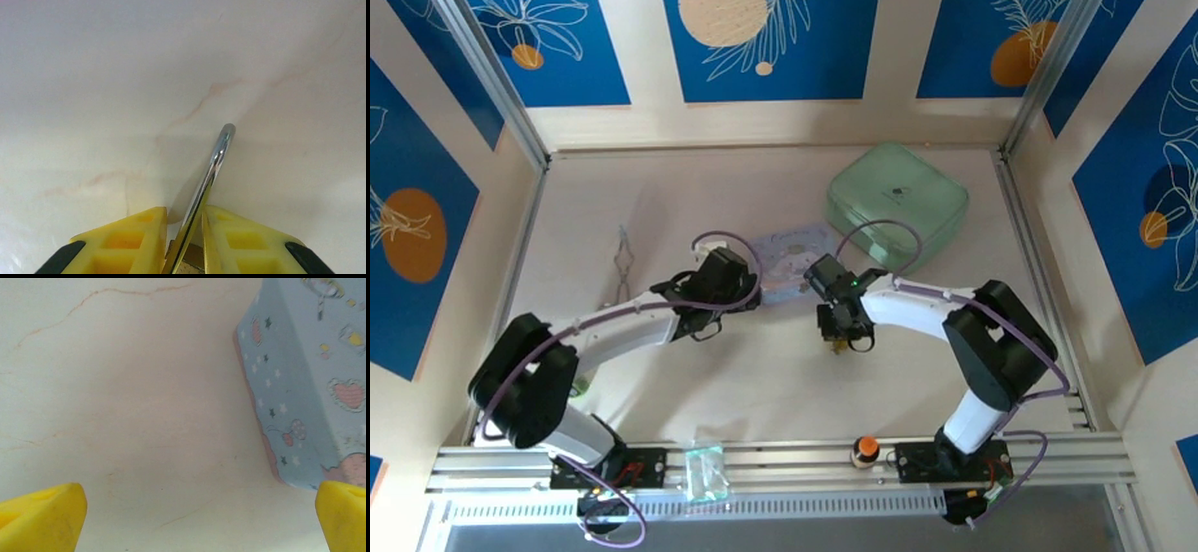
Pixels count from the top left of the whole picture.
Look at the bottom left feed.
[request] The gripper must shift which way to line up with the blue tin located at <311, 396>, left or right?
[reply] Right
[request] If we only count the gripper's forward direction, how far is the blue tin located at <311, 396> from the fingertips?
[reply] Approximately 3.3 centimetres
